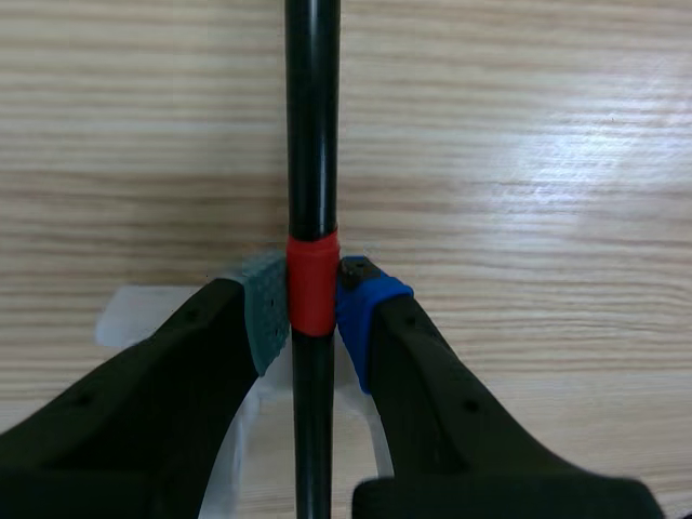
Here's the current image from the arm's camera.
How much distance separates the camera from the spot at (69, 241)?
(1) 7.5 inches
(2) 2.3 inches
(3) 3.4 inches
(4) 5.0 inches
(4)

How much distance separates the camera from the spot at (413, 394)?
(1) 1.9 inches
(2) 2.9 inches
(2)

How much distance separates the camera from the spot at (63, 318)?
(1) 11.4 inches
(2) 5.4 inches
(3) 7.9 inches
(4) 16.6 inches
(2)

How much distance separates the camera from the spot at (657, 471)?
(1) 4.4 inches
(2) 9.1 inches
(2)

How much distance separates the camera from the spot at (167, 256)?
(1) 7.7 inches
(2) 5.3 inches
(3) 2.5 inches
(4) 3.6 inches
(2)

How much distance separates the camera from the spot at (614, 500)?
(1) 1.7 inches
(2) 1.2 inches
(1)

